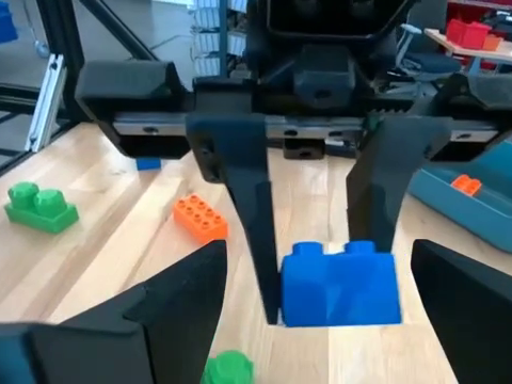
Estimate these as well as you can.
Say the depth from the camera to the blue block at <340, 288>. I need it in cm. about 10.7 cm
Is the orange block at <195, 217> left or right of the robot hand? left
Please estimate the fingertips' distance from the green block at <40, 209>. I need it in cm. about 35.7 cm
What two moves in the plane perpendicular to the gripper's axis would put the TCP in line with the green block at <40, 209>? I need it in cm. 26.4 cm to the left, then 8.2 cm down
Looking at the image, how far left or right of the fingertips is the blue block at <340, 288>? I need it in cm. 0.6 cm to the right
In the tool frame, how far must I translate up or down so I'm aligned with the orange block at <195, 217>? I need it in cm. 9.9 cm down
